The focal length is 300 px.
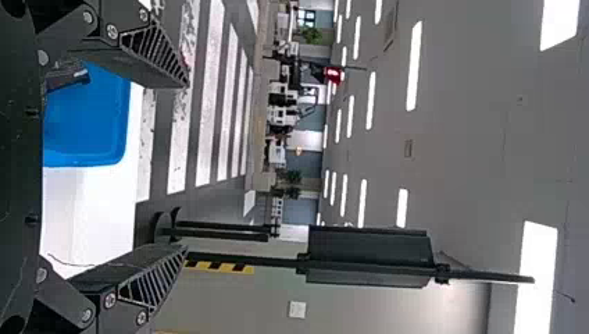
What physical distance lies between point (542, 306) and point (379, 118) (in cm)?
429.1

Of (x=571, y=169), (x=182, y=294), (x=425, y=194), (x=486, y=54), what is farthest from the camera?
(x=425, y=194)

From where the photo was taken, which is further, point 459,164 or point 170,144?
point 459,164

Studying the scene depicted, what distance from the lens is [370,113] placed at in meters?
6.384

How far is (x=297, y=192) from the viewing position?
32.790ft

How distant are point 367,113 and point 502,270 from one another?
4.636 meters

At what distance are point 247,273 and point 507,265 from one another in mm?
1956

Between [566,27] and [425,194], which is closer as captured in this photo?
[566,27]

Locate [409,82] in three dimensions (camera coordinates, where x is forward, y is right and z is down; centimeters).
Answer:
(448.2, 170.2, -123.5)

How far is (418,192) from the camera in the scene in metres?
3.888

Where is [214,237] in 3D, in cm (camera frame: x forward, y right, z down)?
(235.2, -63.1, 56.3)

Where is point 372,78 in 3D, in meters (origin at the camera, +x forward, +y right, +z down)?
(6.393, 1.655, -1.848)

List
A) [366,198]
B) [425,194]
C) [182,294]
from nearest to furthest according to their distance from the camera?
[182,294] < [425,194] < [366,198]

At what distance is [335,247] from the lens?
5.530 feet

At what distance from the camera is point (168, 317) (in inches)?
89.32

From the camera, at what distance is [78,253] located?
0.410 meters

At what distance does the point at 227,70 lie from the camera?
408.2cm

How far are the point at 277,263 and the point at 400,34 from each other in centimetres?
470.7

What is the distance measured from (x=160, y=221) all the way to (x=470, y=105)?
297.6 centimetres

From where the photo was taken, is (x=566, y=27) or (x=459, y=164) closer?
(x=566, y=27)

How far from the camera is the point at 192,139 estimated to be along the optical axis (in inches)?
114.70

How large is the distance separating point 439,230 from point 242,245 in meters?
2.163

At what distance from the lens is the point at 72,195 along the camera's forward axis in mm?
389
